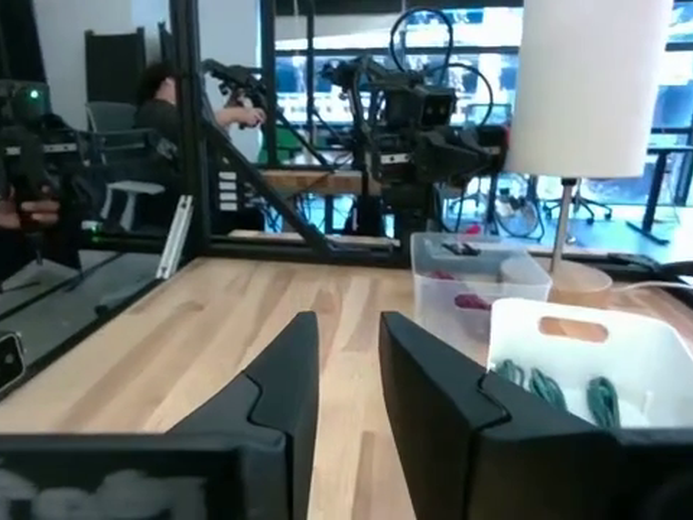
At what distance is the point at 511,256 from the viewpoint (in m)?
0.671

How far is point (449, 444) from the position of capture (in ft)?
0.226

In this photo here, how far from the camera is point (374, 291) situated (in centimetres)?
67.2

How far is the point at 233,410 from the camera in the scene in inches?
2.44

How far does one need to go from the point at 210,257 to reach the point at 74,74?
3474 millimetres

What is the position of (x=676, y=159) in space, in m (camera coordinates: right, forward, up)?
(2.892, 4.315, 0.883)

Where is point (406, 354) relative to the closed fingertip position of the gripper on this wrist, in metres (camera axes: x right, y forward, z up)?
(0.008, -0.025, 0.001)

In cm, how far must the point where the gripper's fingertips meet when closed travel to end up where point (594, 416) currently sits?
36.0

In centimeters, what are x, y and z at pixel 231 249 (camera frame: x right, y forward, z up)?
(-19.8, 79.9, 1.9)

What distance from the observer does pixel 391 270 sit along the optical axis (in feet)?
2.478

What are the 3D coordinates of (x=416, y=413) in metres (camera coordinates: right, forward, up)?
(0.012, 0.082, -0.026)

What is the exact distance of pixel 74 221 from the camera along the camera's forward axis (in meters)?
0.818

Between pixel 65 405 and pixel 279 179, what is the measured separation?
146.9 cm

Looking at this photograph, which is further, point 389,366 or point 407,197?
point 407,197

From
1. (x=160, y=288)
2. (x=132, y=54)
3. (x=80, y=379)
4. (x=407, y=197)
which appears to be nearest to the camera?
(x=80, y=379)

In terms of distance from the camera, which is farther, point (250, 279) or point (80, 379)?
point (250, 279)

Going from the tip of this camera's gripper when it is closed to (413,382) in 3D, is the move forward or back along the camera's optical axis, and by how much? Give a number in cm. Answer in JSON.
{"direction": "back", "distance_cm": 2.7}

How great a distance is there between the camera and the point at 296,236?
33.86 inches

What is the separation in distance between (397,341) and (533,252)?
30.53 inches

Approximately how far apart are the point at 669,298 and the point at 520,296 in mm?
323

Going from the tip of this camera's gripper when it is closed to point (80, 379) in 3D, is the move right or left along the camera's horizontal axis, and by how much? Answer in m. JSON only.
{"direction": "left", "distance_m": 0.256}

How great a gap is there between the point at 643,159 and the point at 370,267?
1.277 feet

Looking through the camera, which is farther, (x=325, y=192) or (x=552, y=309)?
(x=325, y=192)

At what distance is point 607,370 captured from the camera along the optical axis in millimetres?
413

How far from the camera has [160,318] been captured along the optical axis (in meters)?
0.566

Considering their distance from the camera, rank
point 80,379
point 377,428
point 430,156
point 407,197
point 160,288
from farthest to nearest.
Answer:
point 407,197 → point 160,288 → point 430,156 → point 80,379 → point 377,428

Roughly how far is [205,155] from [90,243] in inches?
11.37
